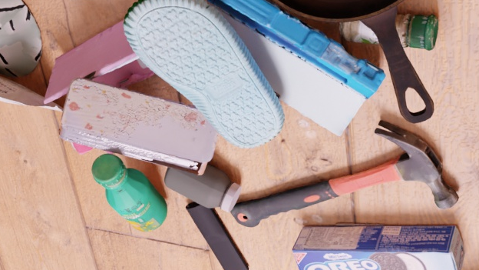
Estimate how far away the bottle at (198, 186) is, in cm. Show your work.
Opposite edges: (166, 169), (238, 199)
Physical size ≈ 11.6 cm
Apparent size = √((238 − 166)² + (199 − 169)²) = 78 px
Focal length ≈ 700 px
Distance = focal length × physical size / apparent size = 700 × 11.6 / 78 = 104.1 cm
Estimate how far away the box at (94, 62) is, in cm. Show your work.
Opposite edges: (43, 101), (133, 50)
Physical size ≈ 14.6 cm
Apparent size = √((133 − 43)² + (101 − 50)²) = 103 px
Distance = focal length × physical size / apparent size = 700 × 14.6 / 103 = 99.2 cm
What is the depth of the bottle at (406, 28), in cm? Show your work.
Opposite edges: (340, 29), (438, 32)
Physical size ≈ 11.5 cm
Apparent size = √((438 − 340)² + (32 − 29)²) = 98 px
Distance = focal length × physical size / apparent size = 700 × 11.5 / 98 = 82.1 cm
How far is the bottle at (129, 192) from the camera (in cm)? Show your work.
Opposite edges: (96, 158), (162, 224)
Physical size ≈ 13.9 cm
Apparent size = √((162 − 96)² + (224 − 158)²) = 93 px
Distance = focal length × physical size / apparent size = 700 × 13.9 / 93 = 104.6 cm
